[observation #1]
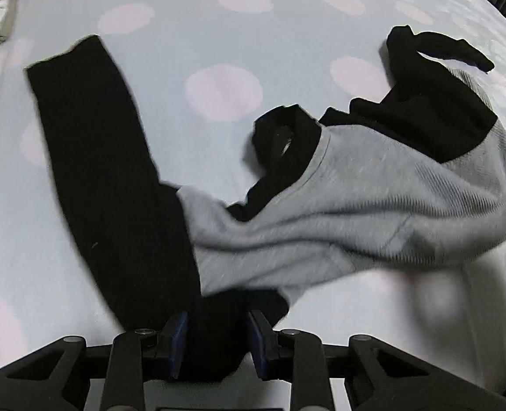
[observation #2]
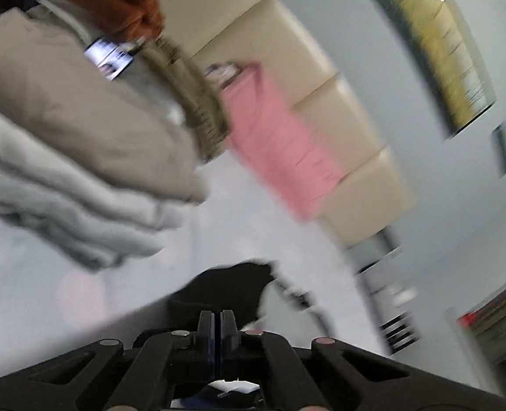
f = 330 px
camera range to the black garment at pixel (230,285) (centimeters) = 50
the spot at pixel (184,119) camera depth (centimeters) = 53
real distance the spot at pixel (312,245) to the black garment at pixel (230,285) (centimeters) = 71
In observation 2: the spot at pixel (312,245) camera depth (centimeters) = 116
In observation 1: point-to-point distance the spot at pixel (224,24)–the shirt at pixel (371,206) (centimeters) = 27
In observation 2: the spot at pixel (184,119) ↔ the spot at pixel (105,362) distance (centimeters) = 50
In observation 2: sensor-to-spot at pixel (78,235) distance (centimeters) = 25
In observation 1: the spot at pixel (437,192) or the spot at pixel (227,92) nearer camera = spot at pixel (437,192)
